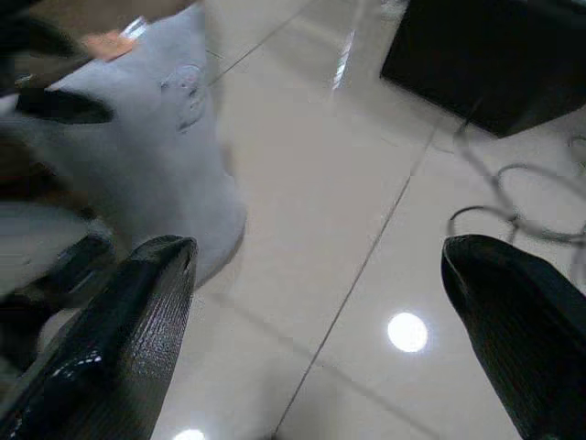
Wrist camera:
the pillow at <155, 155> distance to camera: 45.5 cm.
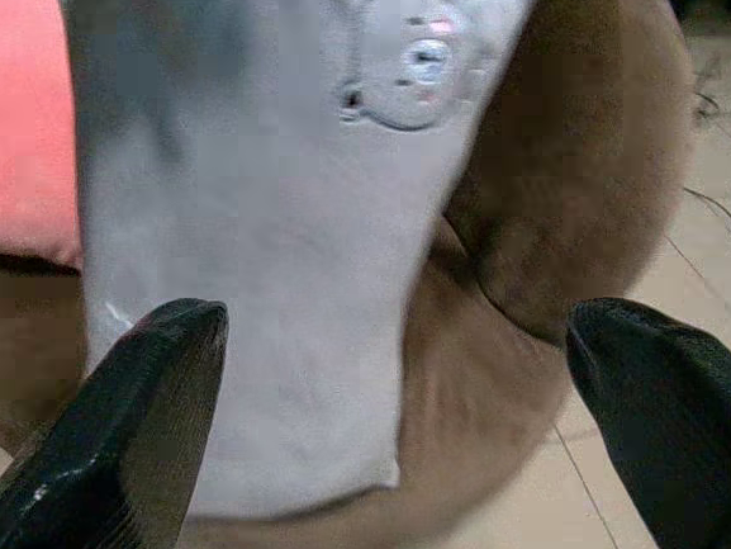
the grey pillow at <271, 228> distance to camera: 29.0 cm.
